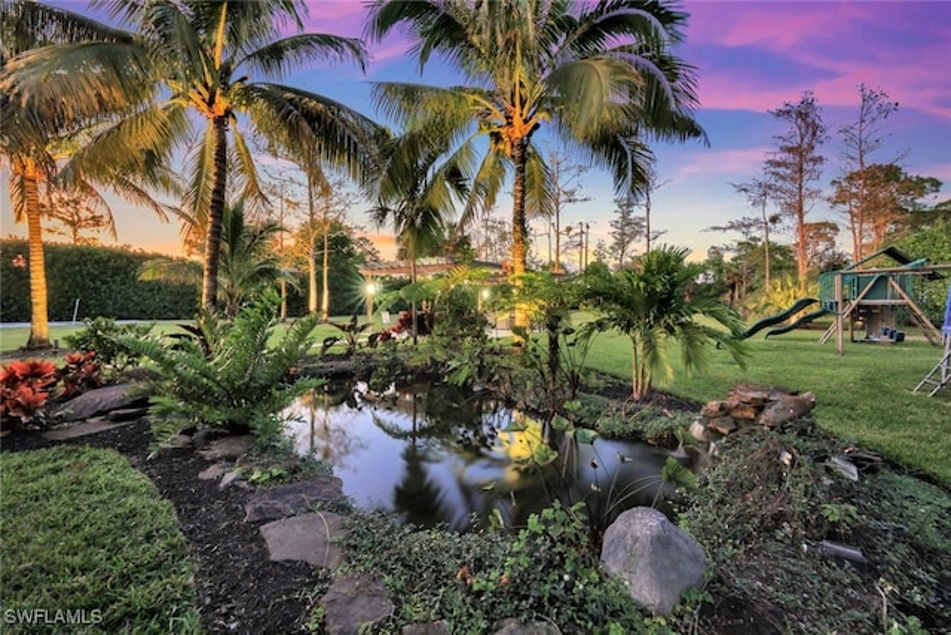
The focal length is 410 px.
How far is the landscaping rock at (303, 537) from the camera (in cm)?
186.7
